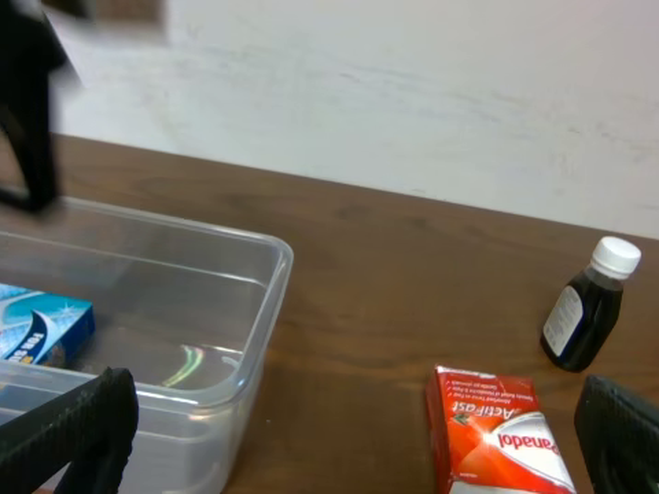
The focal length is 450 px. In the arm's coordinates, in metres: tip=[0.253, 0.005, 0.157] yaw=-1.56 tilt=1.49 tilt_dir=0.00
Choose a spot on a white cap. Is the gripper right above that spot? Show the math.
White cap: at (617, 254)
Going straight down, the gripper lands: below the picture
Gap right in the picture ≈ 0.201 m
Gap up in the picture ≈ 0.217 m
Picture right, in the arm's axes = (cos(yaw), sin(yaw)) = (cos(-1.56), sin(-1.56)) = (0.011, -1.000)
Picture up, in the arm's axes = (-sin(yaw), cos(yaw)) = (1.000, 0.011)
Move = gap right * picture right + gap up * picture up = 0.201 * (0.011, -1.000) + 0.217 * (1.000, 0.011) = (0.219, -0.199) m
New position = tip + move = (0.253, 0.005) + (0.219, -0.199) = (0.472, -0.194) m
Length of the move = sqrt(0.219^2 + (-0.199)^2) = 0.296 m
Lined up (within 0.02 m)? 0.296 >= 0.02, so no
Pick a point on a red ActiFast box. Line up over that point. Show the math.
Red ActiFast box: at (494, 448)
Going straight down, the gripper lands: below the picture
Gap right in the picture ≈ 0.095 m
Gap up in the picture ≈ 0.096 m
Picture right, in the arm's axes = (cos(yaw), sin(yaw)) = (cos(-1.56), sin(-1.56)) = (0.011, -1.000)
Picture up, in the arm's axes = (-sin(yaw), cos(yaw)) = (1.000, 0.011)
Move = gap right * picture right + gap up * picture up = 0.095 * (0.011, -1.000) + 0.096 * (1.000, 0.011) = (0.097, -0.094) m
New position = tip + move = (0.253, 0.005) + (0.097, -0.094) = (0.350, -0.089) m
Length of the move = sqrt(0.097^2 + (-0.094)^2) = 0.135 m
Lined up to begin with (within 0.02 m)? 0.135 >= 0.02, so no
